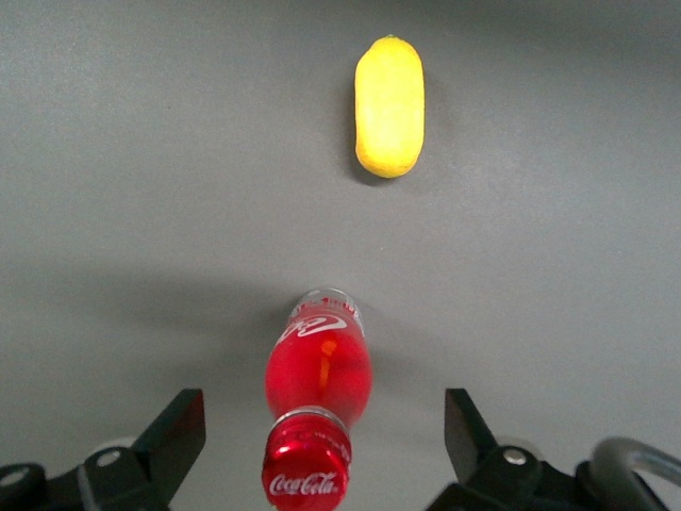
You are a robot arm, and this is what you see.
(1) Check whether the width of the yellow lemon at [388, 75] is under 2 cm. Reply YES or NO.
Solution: NO
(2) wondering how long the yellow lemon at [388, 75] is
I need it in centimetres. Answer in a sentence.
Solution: My estimate is 8.4 cm.
